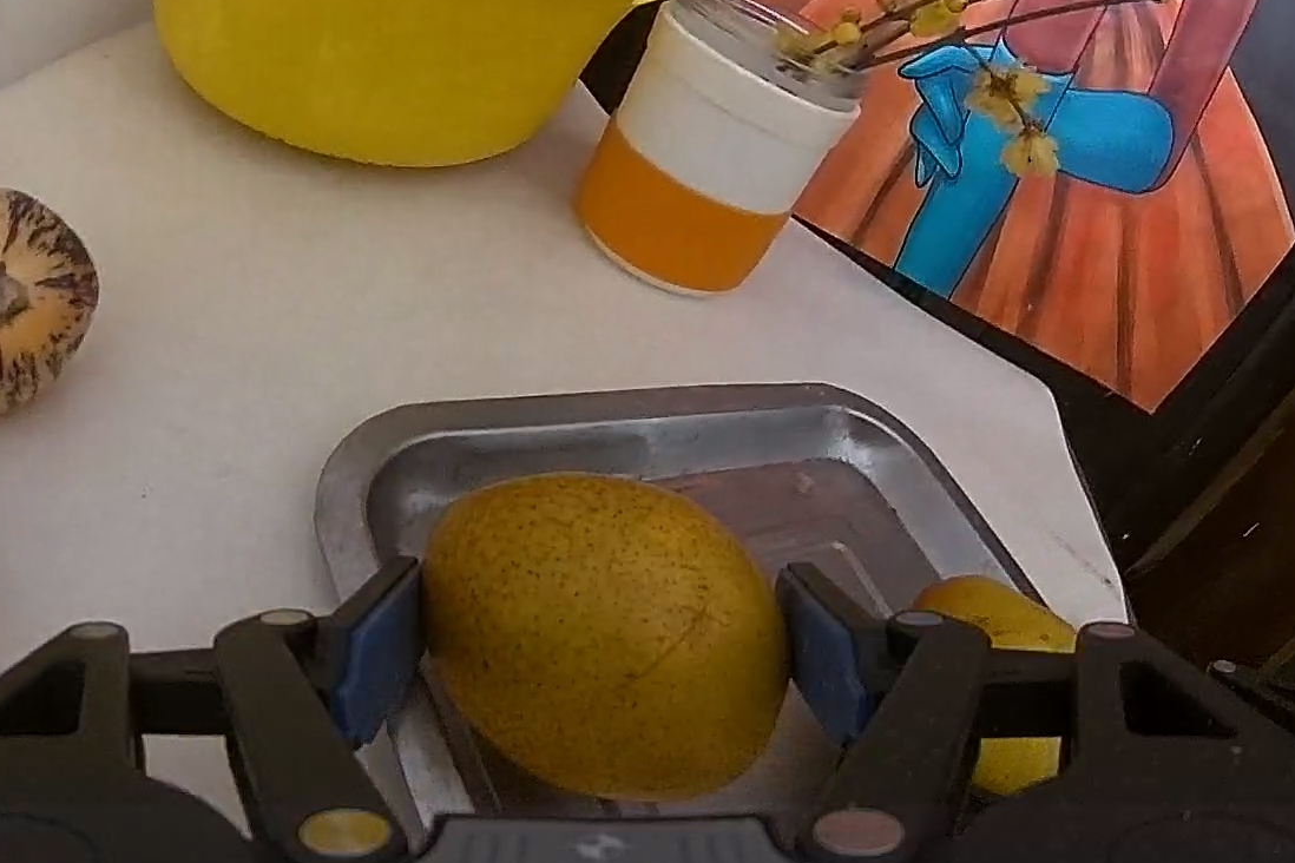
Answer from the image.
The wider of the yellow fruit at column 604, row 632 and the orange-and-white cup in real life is the orange-and-white cup.
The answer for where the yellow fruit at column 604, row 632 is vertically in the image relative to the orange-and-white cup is down.
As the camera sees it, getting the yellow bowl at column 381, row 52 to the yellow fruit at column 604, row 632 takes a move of 6.7 centimeters right, 13.5 centimeters down and 12.3 centimeters back.
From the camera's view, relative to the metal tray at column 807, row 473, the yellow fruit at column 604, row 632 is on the left.
